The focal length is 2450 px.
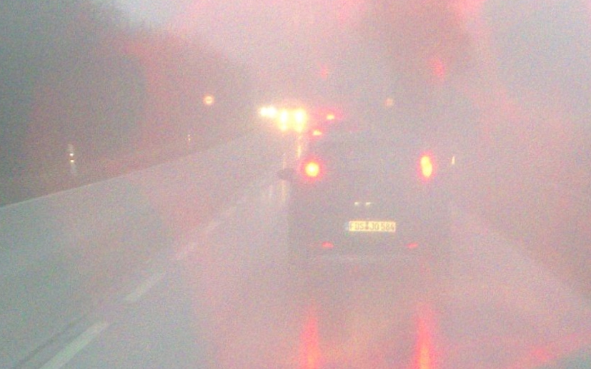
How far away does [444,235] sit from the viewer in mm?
23717

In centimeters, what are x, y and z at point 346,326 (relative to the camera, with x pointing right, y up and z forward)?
(50, -137, 2371)

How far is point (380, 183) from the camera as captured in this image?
2371 centimetres

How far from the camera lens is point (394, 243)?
932 inches

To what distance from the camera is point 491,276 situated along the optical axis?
78.0 feet

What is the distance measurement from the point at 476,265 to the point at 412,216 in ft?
2.53

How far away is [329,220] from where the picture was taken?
23.7 metres

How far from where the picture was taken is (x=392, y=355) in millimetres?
23657

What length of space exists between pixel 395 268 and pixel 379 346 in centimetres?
78

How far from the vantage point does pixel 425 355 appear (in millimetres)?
23680

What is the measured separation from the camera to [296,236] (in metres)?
23.6

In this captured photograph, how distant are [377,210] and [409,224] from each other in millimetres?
332

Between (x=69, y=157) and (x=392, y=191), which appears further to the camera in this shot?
(x=69, y=157)

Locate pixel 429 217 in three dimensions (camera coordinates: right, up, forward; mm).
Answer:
(1297, -314, 23726)

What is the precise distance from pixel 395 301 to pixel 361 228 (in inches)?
30.3

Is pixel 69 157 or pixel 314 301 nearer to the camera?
pixel 314 301

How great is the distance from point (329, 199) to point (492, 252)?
1799 millimetres

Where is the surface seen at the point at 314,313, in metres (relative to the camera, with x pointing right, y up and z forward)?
(0.18, -1.23, 23.55)

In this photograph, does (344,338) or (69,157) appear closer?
(344,338)

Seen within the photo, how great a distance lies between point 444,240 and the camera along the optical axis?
77.9 feet

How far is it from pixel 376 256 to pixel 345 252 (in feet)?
1.02
